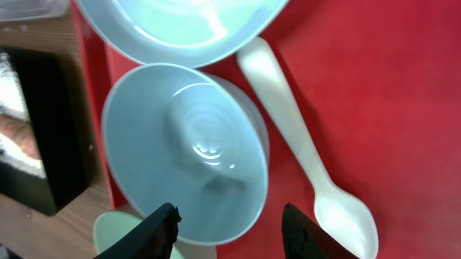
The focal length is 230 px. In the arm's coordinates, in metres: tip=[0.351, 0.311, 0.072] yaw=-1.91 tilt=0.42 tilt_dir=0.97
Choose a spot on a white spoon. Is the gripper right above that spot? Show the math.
White spoon: pixel (302, 154)
Spot straight below the gripper: (273, 146)
Gap right in the picture ≈ 0.021 m
Gap up in the picture ≈ 0.002 m
Picture right, in the arm's axes = (cos(yaw), sin(yaw)) = (cos(-1.91), sin(-1.91)) = (-0.333, -0.943)
Picture up, in the arm's axes = (-sin(yaw), cos(yaw)) = (0.943, -0.333)
Move = gap right * picture right + gap up * picture up = 0.021 * (-0.333, -0.943) + 0.002 * (0.943, -0.333) = (-0.005, -0.020) m
New position = tip + move = (0.351, 0.311) + (-0.005, -0.020) = (0.346, 0.291) m
Length of the move = sqrt((-0.005)^2 + (-0.020)^2) = 0.021 m
Lined up (within 0.02 m)? 0.021 >= 0.02, so no
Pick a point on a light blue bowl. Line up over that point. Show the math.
Light blue bowl: pixel (184, 147)
Spot straight below the gripper: (273, 146)
Gap right in the picture ≈ -0.075 m
Gap up in the picture ≈ -0.013 m
Picture right, in the arm's axes = (cos(yaw), sin(yaw)) = (cos(-1.91), sin(-1.91)) = (-0.333, -0.943)
Picture up, in the arm's axes = (-sin(yaw), cos(yaw)) = (0.943, -0.333)
Move = gap right * picture right + gap up * picture up = -0.075 * (-0.333, -0.943) + (-0.013) * (0.943, -0.333) = (0.013, 0.075) m
New position = tip + move = (0.351, 0.311) + (0.013, 0.075) = (0.364, 0.386) m
Length of the move = sqrt(0.013^2 + 0.075^2) = 0.076 m
Lined up before the move (within 0.02 m)? 0.076 >= 0.02, so no
